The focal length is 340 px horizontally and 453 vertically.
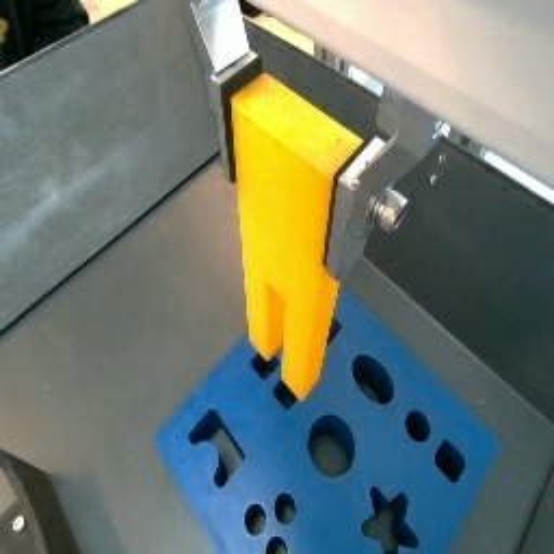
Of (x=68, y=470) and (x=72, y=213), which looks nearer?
(x=68, y=470)

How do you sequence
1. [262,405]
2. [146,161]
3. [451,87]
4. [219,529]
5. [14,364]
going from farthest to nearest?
[146,161] → [14,364] → [262,405] → [219,529] → [451,87]

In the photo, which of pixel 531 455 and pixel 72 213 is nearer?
pixel 531 455

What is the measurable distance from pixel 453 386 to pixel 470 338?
48 mm

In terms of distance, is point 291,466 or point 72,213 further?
point 72,213

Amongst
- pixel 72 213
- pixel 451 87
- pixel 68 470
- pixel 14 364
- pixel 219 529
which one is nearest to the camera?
pixel 451 87

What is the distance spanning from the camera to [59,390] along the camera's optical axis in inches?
15.61

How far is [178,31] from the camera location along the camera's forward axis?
547mm

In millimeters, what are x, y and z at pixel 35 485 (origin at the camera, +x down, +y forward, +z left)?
(149, 316, 222)

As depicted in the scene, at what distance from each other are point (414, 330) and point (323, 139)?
13.42 inches

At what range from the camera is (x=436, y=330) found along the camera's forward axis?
407mm

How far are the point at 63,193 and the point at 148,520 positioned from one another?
1.137 feet

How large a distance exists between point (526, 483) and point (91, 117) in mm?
628

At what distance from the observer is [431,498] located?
28.3cm

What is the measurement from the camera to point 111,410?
38.2 centimetres

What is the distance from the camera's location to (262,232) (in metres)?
0.157

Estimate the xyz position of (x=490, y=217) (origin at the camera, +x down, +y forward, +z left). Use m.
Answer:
(-0.044, 0.329, -0.216)

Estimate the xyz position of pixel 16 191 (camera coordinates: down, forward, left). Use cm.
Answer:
(-8.5, 44.4, 33.8)

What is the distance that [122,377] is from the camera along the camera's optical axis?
0.400 metres

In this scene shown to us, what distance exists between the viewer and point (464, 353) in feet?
1.285

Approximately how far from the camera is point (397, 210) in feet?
0.355

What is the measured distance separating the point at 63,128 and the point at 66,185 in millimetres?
59

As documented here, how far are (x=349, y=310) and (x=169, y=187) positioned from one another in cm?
32.7
